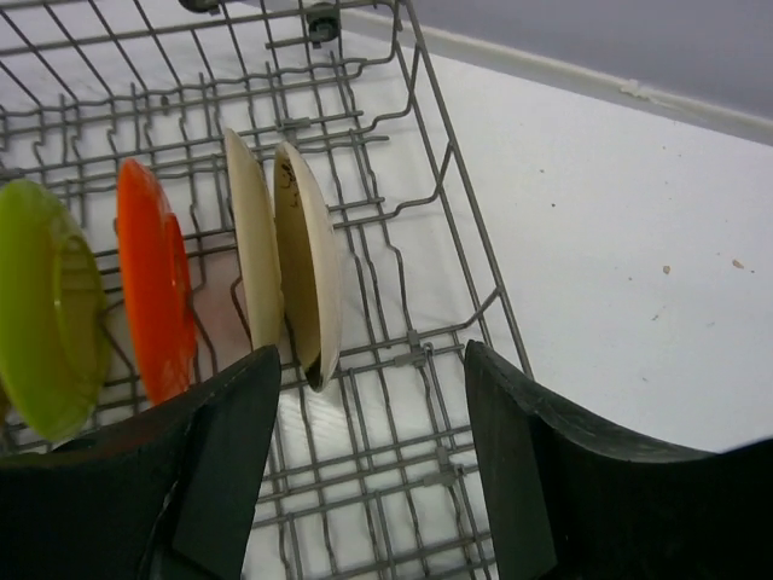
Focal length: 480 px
Operator: Along the direction of approach, how far does the cream plate seen at (x=254, y=216) lie ahead of the tips in cm? No need to be exact. Format: JSON
Robot: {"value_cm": 9}
Operator: Should you shift left or right to be lined up with the lime green plate seen at (x=54, y=349)? Format: JSON
Robot: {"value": "left"}
Operator: How far does the arm still need to advance before the fingertips are even with the dish rack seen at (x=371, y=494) in cm? No need to be exact. Format: JSON
Robot: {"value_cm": 2}
Operator: For the next grasp on the cream plate seen at (x=254, y=216), shift left or shift right? Format: JSON
Robot: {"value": "left"}
Operator: Is the orange plate seen at (x=151, y=248) less than 20 cm away from the gripper tips or not? Format: JSON
Robot: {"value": true}
Operator: If the end effector travels 2.8 cm straight along where it's pointed, does it stop short of the lime green plate seen at (x=54, y=349)? Format: JSON
Robot: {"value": true}
